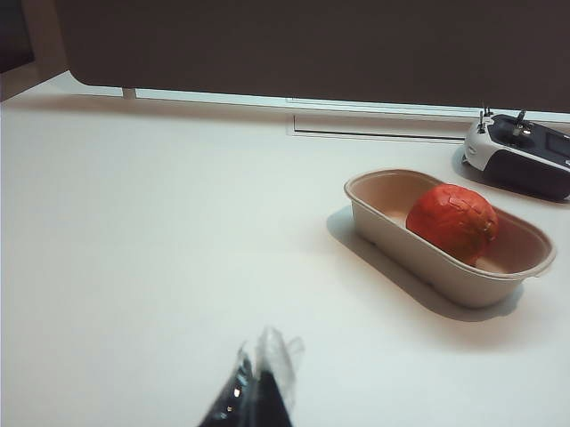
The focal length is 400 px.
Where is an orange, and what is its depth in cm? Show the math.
Location: (451, 223)
Edge pixels: (420, 197), (490, 240)
Size in pixels = sqrt((490 - 420)**2 + (240 - 197)**2) = 82 px
Actual size ~ 6.8 cm
Depth = focal length * actual size / size in pixels = 400 * 6.8 / 82 = 33.2 cm
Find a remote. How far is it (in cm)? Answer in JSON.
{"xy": [525, 151], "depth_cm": 51.1}
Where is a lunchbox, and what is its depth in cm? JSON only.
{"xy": [419, 260], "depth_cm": 34.2}
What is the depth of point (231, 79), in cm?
75.9
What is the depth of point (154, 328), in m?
0.297
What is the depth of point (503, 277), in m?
0.293
